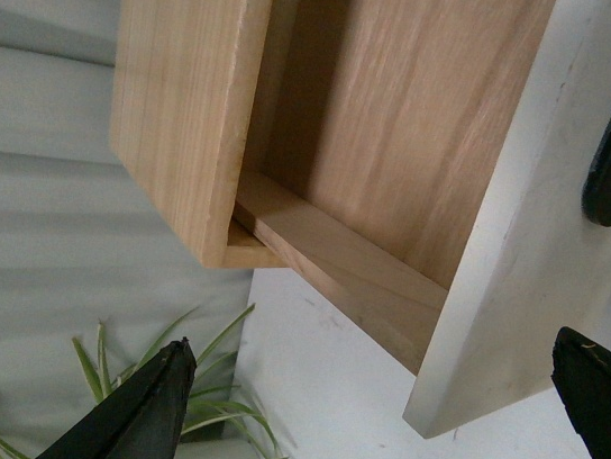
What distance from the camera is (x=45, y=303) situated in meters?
0.493

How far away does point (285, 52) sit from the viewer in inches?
11.59

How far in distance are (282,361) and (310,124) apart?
1.159ft

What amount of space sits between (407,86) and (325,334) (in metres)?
0.321

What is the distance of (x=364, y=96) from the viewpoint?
0.235 metres

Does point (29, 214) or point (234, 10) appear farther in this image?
point (29, 214)

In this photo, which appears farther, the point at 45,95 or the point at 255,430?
the point at 255,430

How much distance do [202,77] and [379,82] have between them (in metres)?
0.086

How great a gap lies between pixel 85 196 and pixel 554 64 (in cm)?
47.8

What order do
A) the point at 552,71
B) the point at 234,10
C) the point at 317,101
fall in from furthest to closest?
the point at 317,101
the point at 234,10
the point at 552,71

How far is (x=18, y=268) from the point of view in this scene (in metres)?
0.459

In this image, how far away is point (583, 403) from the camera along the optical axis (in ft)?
0.285

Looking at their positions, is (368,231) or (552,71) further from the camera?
(368,231)

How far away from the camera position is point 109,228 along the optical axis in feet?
1.621

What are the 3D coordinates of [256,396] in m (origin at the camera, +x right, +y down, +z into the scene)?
(-0.065, 0.223, 0.597)

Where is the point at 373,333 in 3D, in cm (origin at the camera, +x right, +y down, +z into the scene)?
(2.3, 3.5, 15.1)

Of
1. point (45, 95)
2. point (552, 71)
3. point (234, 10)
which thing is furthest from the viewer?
point (45, 95)

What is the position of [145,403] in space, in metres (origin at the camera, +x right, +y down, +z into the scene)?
(-0.028, 0.030, 0.078)

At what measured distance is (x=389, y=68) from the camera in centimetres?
22.0

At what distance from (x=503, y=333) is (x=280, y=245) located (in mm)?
113

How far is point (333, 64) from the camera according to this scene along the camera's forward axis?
257mm

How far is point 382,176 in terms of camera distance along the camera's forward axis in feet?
0.730

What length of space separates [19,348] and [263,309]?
273 millimetres
